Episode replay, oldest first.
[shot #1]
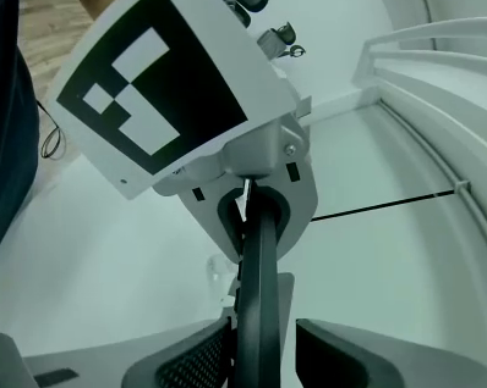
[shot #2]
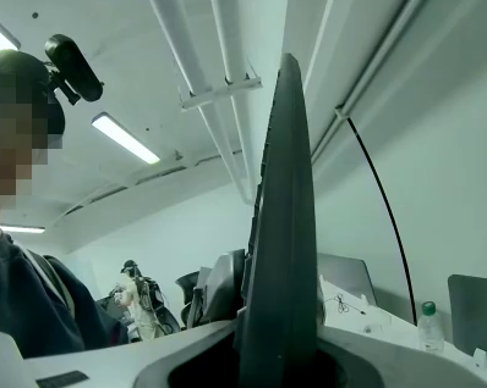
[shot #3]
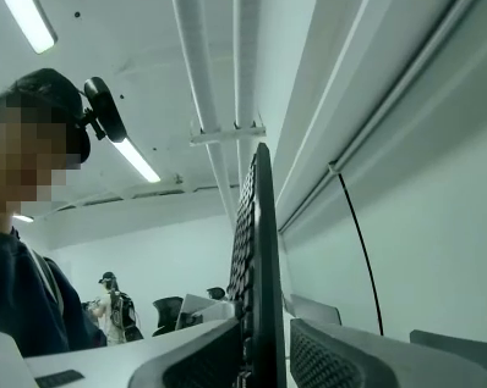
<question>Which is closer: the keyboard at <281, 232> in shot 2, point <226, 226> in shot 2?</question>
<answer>keyboard at <281, 232> in shot 2</answer>
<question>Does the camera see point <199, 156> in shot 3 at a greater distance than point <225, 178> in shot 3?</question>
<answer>yes</answer>
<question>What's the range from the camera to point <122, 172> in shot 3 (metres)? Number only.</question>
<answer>2.556</answer>
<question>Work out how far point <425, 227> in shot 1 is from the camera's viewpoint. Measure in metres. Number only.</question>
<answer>0.587</answer>
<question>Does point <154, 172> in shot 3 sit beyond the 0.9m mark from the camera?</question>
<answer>yes</answer>
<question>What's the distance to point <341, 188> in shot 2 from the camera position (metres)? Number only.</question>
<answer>1.211</answer>
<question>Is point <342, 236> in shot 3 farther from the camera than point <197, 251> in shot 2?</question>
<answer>no</answer>
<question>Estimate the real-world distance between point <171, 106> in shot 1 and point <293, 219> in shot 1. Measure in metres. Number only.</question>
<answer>0.114</answer>
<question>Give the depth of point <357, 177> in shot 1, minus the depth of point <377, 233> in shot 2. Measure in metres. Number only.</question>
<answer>0.141</answer>
